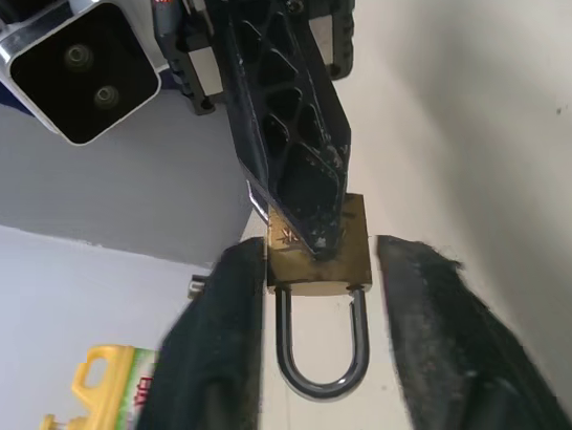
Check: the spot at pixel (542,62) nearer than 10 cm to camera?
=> No
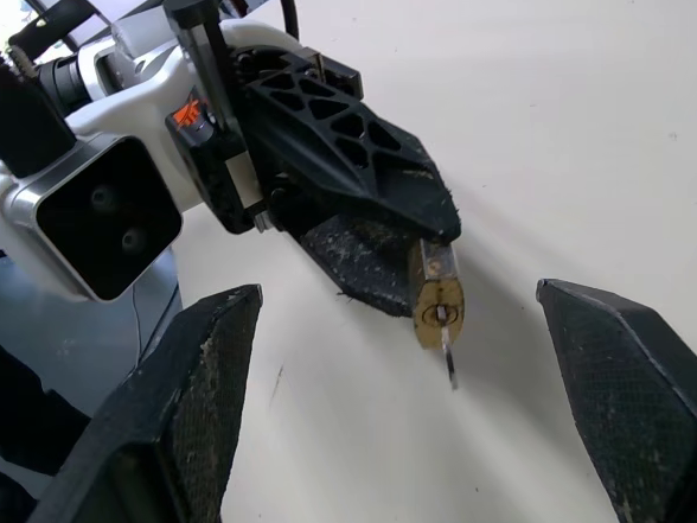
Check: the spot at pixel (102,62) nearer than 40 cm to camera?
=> Yes
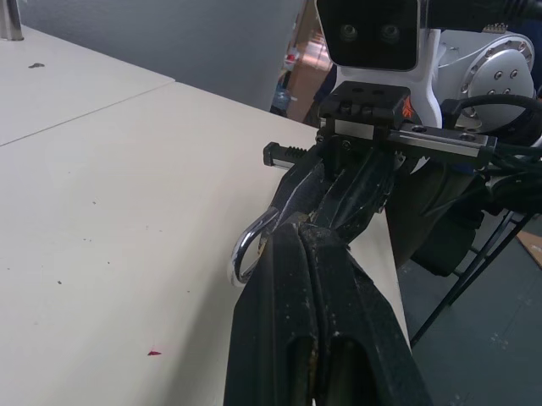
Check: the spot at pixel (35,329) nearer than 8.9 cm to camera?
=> No
